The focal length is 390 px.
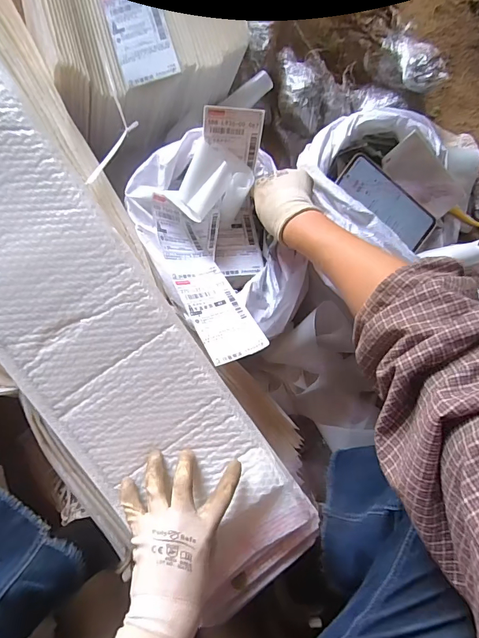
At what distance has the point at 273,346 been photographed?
599mm

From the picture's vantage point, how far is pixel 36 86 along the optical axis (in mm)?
505

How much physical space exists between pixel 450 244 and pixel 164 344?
1.556 ft

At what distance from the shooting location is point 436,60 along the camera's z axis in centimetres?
60.8

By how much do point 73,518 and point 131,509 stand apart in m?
0.233

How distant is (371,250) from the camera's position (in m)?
0.398

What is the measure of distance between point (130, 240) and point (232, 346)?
0.664 ft

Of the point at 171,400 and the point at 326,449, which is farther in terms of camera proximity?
the point at 326,449

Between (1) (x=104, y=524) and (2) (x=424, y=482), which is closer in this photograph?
(2) (x=424, y=482)

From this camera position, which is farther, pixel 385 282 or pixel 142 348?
pixel 142 348

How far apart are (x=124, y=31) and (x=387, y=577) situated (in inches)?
28.65

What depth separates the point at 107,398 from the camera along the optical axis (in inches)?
17.05

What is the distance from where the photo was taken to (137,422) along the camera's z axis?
1.438 ft

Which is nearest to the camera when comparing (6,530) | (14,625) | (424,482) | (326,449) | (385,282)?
(424,482)

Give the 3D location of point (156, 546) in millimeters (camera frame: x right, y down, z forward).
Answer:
(-79, 216, 374)

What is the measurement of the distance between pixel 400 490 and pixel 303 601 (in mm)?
425

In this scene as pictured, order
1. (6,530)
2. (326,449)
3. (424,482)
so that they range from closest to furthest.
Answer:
(424,482)
(6,530)
(326,449)

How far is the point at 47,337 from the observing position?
417mm

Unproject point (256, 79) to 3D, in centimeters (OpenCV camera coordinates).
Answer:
(2.7, -38.1, 62.9)

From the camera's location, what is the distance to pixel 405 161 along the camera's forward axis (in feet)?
1.835

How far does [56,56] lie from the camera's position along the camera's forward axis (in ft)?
1.614

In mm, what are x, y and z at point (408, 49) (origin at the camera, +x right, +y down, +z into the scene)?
(271, -432, 633)

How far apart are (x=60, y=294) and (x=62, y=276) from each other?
2.0 cm
